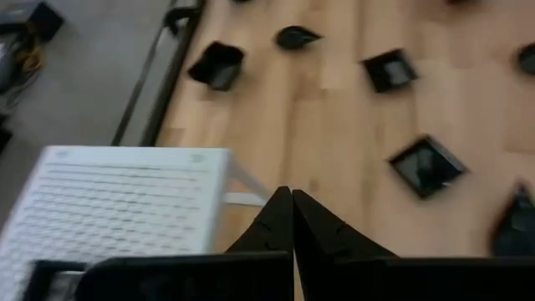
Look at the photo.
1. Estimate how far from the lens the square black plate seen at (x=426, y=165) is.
Roughly 31.8 cm.
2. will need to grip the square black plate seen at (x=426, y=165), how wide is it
6.2 cm
